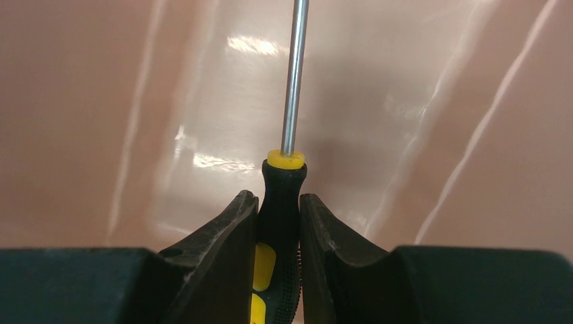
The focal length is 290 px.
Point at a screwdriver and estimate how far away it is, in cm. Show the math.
Location: (277, 256)
Opposite edges: (263, 160), (305, 163)
Size in the image = sqrt((305 - 263)^2 + (163 - 160)^2) = 42 px
Real size ≈ 1.8 cm
Distance = focal length * real size / size in the image = 290 * 1.8 / 42 = 12.4 cm
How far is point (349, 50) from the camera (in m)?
0.183
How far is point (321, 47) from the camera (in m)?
0.183
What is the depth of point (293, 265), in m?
0.131
